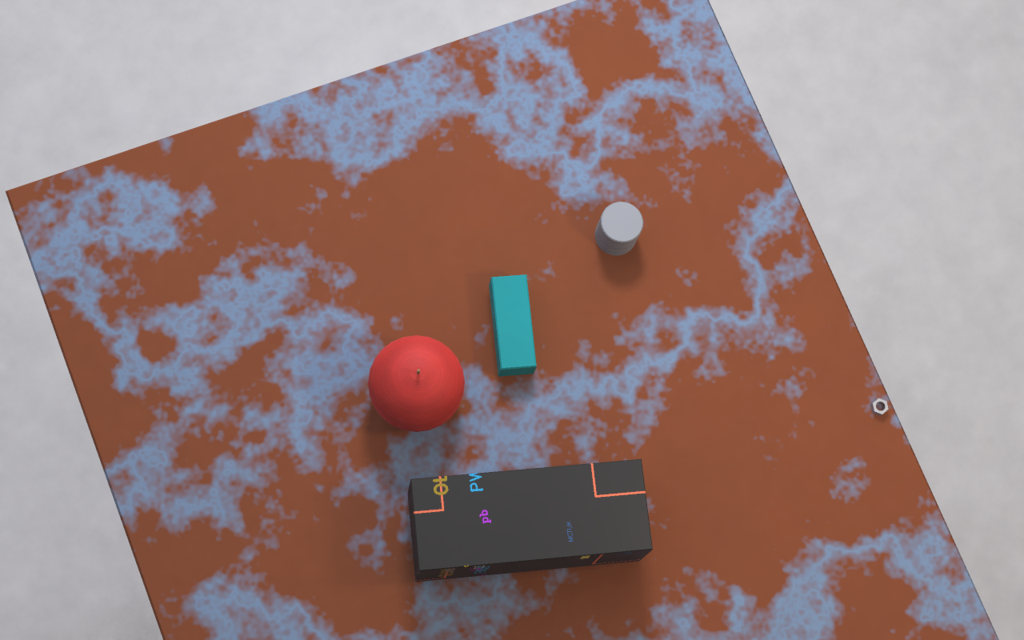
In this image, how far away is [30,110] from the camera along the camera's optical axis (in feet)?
7.805

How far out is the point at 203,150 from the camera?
163.4 cm

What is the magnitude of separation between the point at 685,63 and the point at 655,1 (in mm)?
67

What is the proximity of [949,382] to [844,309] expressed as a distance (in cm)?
79.9

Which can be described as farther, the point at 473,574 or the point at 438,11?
the point at 438,11

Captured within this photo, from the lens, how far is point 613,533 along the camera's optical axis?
150.6 centimetres

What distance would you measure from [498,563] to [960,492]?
104.7cm

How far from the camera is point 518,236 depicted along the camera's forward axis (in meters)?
1.639

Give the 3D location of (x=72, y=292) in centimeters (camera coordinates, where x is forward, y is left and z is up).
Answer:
(158.9, 38.0, 2.4)

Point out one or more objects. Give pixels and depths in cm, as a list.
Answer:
- nut [883, 405]: 162.5 cm
- block [512, 326]: 158.8 cm

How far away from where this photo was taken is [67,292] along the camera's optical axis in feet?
5.213

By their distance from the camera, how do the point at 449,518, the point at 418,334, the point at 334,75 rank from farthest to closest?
the point at 334,75 > the point at 418,334 > the point at 449,518

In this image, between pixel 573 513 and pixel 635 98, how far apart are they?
0.408 m

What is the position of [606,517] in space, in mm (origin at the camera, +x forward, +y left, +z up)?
(1509, -78, -162)

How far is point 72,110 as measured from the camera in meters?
2.384

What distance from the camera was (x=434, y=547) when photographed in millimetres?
1489

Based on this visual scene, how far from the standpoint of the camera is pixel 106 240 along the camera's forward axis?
63.16 inches

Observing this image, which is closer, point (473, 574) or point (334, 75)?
point (473, 574)
